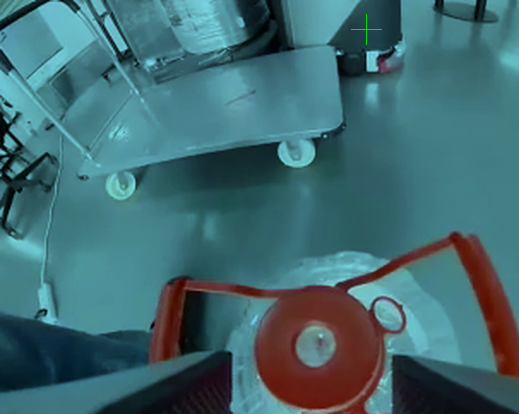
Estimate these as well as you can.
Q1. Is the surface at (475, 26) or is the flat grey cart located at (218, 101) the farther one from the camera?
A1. the surface at (475, 26)

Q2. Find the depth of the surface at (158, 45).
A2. around 123.0 centimeters

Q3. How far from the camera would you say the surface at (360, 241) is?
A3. around 67.1 centimeters

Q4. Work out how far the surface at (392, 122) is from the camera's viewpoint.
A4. around 90.6 centimeters

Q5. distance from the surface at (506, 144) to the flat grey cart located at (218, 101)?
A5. around 110.3 centimeters

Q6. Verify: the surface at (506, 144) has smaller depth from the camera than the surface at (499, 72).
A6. yes

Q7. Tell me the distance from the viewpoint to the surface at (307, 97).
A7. around 83.0 centimeters

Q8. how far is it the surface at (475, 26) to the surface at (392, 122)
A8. around 148.8 centimeters

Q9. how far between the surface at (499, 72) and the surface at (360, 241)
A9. around 128.1 centimeters

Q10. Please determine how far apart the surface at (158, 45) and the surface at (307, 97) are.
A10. around 92.0 centimeters

